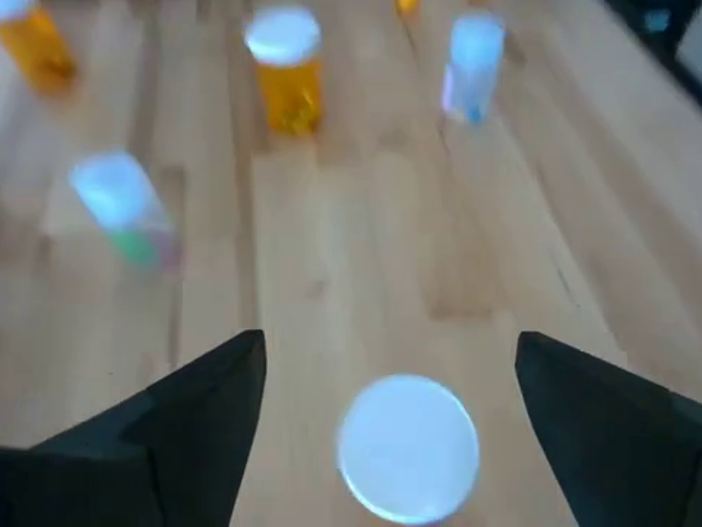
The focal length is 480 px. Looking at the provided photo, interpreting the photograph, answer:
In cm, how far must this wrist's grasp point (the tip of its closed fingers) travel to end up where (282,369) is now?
13.8

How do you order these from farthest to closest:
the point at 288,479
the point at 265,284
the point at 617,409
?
1. the point at 265,284
2. the point at 288,479
3. the point at 617,409

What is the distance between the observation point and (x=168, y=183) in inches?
12.19

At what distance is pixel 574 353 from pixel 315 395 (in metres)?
0.158

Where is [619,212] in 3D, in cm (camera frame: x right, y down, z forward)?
(16.4, -3.1, 28.7)

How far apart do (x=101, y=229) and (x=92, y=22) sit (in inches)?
9.89

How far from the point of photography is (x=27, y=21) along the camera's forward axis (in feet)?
1.114

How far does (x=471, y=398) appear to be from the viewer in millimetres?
227

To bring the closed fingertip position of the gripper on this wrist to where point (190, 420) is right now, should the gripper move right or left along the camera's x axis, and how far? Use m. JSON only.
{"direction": "left", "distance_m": 0.033}

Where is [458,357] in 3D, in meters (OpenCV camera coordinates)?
(0.054, 0.047, 0.238)

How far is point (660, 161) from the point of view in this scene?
312 millimetres

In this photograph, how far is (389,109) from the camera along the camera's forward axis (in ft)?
1.136

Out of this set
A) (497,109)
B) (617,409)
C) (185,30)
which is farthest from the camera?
(185,30)

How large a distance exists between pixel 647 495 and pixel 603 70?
0.384 m

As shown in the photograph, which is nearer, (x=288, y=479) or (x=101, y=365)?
(x=288, y=479)

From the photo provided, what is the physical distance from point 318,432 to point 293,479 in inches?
0.90

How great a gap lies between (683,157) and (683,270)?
0.091m

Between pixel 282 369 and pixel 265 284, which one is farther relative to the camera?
pixel 265 284

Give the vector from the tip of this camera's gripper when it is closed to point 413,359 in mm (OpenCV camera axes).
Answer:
(21, 28, 128)

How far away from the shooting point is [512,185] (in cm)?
30.1

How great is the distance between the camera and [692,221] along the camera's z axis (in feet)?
0.943

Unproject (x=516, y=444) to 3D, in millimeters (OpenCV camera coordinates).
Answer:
(77, 84, 217)

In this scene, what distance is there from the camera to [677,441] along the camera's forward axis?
0.060 m

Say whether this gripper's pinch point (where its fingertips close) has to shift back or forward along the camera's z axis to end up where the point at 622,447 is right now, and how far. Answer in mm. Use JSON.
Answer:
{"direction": "back", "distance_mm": 39}

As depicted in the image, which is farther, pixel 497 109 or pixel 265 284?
pixel 497 109

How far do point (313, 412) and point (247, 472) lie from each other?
0.040 meters

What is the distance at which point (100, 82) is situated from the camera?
0.374 meters
